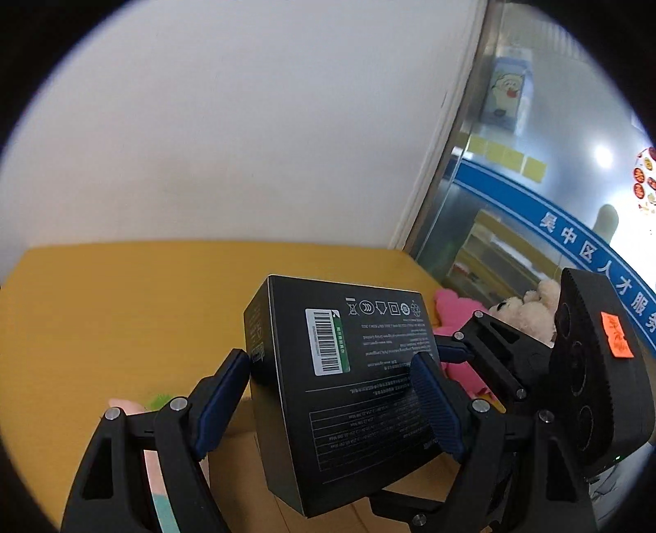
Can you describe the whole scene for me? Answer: Your gripper's dark jaws with blue pads are on either side of a black box covered in small print. Behind it are a yellow-orange surface and a plain white wall. To the right, plush toys sit near a glass panel with a blue strip of white Chinese characters.
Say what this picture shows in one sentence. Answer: A black printed box sits between the jaws of your gripper, with a yellow surface, a white wall and some plush toys around it.
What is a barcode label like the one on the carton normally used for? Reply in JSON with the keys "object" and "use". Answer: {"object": "barcode label", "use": "identifying a product by scanning it"}
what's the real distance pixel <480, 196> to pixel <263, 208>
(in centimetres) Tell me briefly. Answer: The distance from pixel <480, 196> to pixel <263, 208> is 71.2 cm.
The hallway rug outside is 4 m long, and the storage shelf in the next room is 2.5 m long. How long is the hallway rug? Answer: The hallway rug is 4 m long.
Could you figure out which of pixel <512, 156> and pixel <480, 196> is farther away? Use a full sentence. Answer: Depth comparison of pixel <512, 156> and pixel <480, 196>: the farther is pixel <480, 196>.
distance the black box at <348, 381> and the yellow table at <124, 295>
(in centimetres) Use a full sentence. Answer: Going straight from the black box at <348, 381> to the yellow table at <124, 295> covers 50.4 cm.
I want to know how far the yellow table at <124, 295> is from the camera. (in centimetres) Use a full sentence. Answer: Judging by eye, the yellow table at <124, 295> is 37.9 cm from the camera.
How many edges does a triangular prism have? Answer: Nine edges
